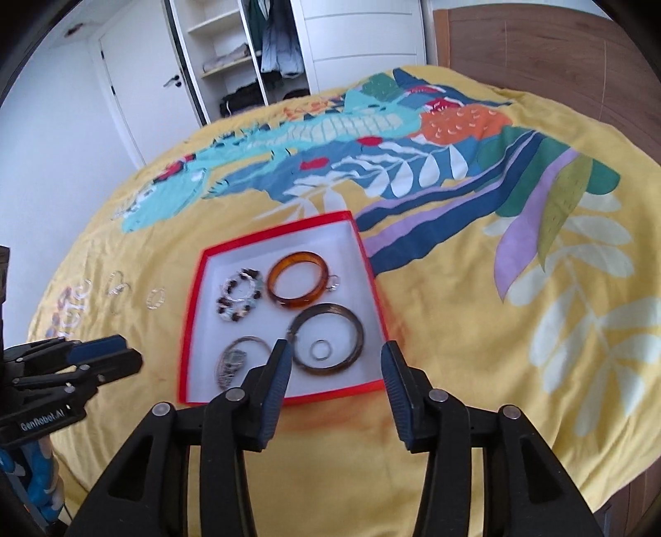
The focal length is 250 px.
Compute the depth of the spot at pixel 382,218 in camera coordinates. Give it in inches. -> 12.8 in
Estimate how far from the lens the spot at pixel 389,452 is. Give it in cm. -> 16.7 cm
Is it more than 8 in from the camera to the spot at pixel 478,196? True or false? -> true
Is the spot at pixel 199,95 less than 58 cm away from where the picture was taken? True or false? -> false
